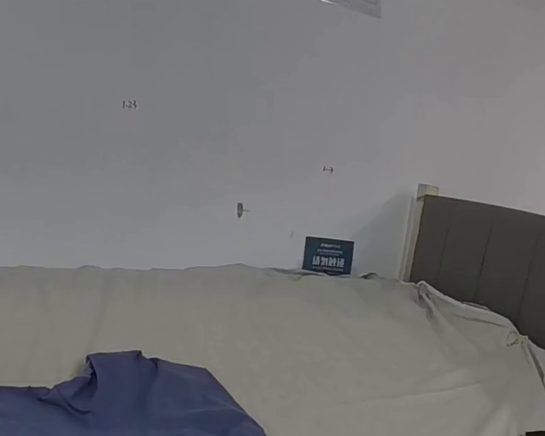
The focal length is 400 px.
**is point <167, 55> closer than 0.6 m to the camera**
nope

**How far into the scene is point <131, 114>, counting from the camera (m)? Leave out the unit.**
1.073

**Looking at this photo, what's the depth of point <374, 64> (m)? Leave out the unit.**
1.306

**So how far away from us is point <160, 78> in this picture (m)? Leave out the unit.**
1.090

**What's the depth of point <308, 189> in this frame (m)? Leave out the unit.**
1.264

